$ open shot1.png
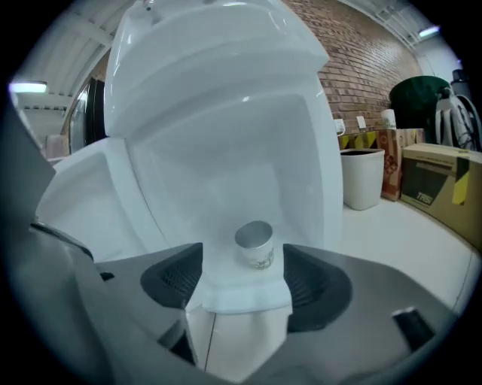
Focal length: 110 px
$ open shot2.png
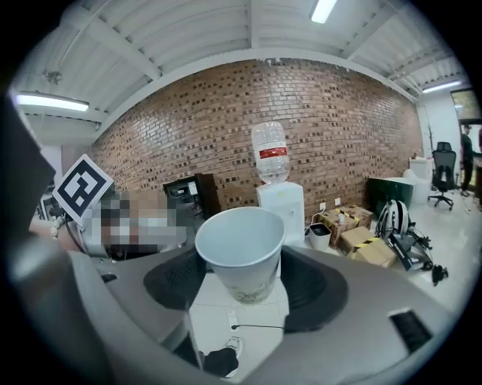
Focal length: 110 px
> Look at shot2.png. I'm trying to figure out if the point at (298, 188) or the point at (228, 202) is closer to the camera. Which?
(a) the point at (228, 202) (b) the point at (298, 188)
b
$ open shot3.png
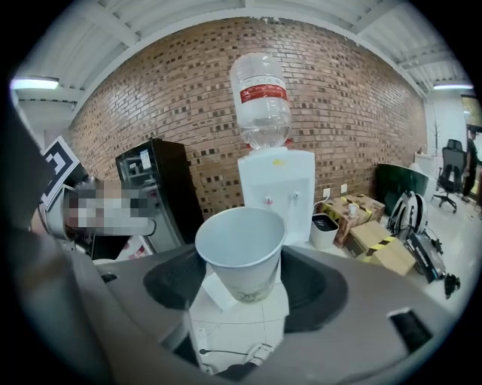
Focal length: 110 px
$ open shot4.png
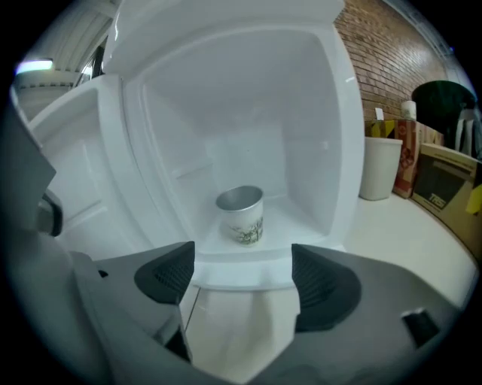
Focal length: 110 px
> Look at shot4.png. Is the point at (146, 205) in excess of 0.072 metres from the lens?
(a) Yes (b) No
a
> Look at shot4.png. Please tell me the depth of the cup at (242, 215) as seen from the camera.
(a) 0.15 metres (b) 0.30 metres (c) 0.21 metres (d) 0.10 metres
a
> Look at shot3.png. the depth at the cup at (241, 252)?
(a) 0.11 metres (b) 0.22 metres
a
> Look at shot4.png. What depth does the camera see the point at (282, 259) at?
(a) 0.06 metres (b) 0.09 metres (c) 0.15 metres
c
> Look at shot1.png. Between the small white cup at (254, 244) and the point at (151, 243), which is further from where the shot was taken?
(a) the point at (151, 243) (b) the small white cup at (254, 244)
b
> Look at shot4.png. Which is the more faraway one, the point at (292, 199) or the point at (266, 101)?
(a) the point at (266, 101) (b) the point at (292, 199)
b
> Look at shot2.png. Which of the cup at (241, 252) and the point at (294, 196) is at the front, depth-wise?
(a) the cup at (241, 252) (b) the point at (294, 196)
a
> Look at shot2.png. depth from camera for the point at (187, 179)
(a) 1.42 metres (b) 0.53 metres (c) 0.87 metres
c
